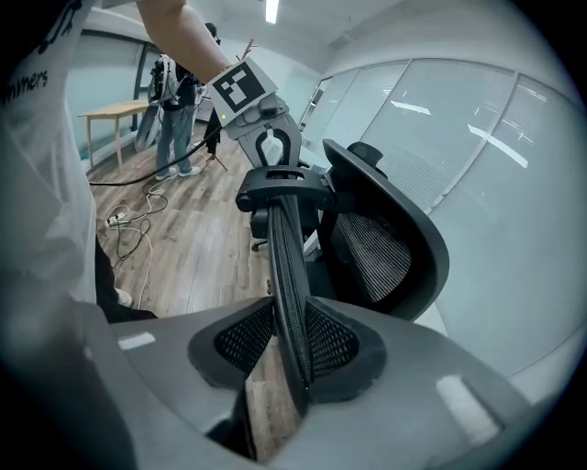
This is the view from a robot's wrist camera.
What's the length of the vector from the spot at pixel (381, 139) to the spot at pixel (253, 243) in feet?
5.7ft
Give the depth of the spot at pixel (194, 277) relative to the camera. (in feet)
3.0ft
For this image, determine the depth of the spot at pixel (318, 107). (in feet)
8.9ft
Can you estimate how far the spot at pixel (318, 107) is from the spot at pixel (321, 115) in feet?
1.7ft
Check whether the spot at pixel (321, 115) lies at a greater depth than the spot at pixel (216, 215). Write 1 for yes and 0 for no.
1
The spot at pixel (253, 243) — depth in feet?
4.5ft
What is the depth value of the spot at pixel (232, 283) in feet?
3.4ft
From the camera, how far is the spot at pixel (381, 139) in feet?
3.9ft
